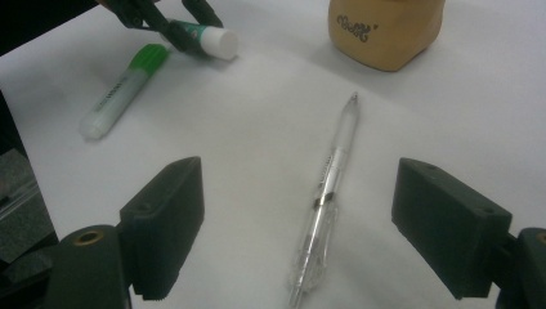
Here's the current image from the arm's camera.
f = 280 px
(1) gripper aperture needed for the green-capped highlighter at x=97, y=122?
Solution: 2.0 centimeters.
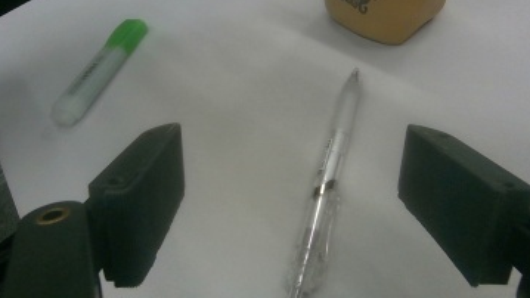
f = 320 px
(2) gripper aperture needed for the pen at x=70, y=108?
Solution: 2.3 centimeters.
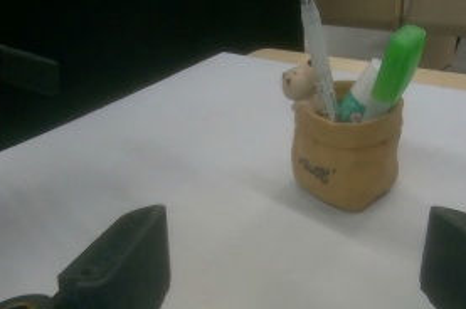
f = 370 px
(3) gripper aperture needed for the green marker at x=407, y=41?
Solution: 1.8 centimeters.
